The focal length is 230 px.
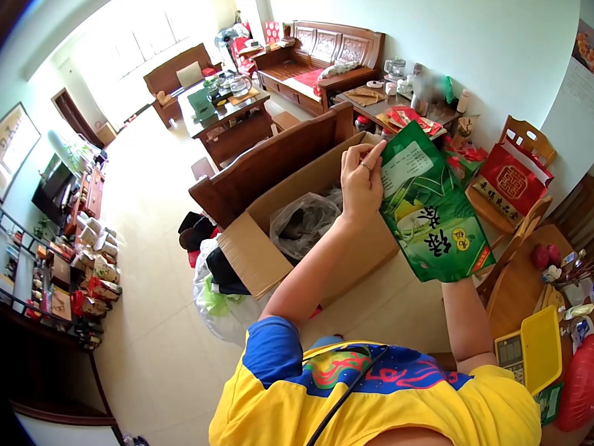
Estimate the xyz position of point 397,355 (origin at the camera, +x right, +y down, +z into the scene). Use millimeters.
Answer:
(176, 241, 344)

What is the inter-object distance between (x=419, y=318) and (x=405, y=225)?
122.4 centimetres

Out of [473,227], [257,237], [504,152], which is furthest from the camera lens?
[504,152]

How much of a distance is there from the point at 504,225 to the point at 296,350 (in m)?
1.44

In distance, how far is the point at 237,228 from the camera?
815mm

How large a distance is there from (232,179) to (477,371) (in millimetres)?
897

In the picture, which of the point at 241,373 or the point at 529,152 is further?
the point at 529,152

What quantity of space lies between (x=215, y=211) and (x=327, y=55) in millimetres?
2466

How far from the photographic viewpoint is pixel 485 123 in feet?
4.32

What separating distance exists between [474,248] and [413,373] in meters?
0.22

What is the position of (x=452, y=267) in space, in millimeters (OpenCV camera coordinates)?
(258, 74, 322)

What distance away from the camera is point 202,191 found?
31.07 inches

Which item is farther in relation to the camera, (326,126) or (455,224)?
(326,126)

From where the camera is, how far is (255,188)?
0.95 m

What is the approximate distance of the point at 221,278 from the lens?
3.278ft

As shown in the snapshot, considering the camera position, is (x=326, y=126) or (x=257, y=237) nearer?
(x=257, y=237)

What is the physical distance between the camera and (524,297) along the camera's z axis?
51.1 cm

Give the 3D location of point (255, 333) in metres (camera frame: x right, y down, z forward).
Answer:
(-0.067, 0.168, 0.326)

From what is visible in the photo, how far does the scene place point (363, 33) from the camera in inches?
66.98

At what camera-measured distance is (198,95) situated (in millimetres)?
1795

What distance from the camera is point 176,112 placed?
3.48m

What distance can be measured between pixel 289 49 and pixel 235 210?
2971mm

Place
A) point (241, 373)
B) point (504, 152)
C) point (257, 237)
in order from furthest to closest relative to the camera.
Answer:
point (504, 152), point (257, 237), point (241, 373)
